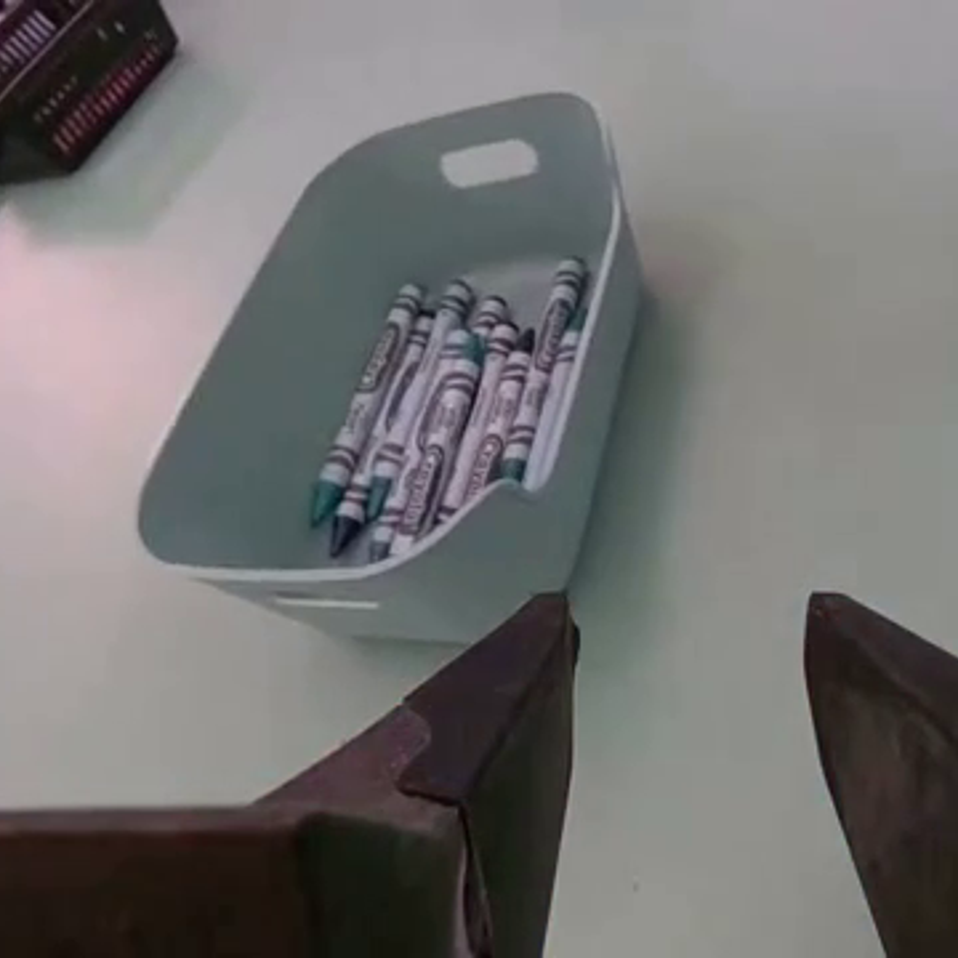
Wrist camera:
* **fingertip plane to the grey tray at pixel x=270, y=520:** 0.128 metres
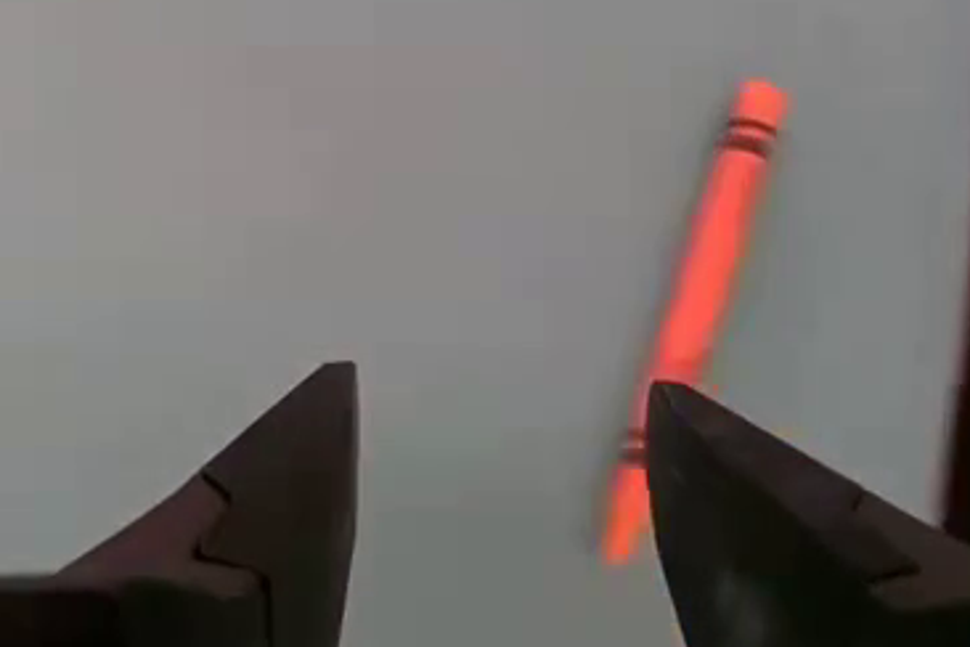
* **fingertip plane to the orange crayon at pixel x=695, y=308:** 0.037 metres
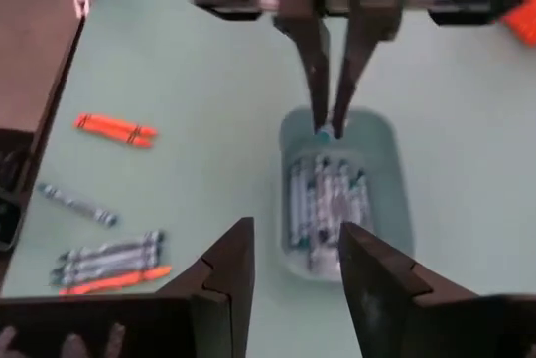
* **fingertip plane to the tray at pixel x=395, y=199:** 0.151 metres
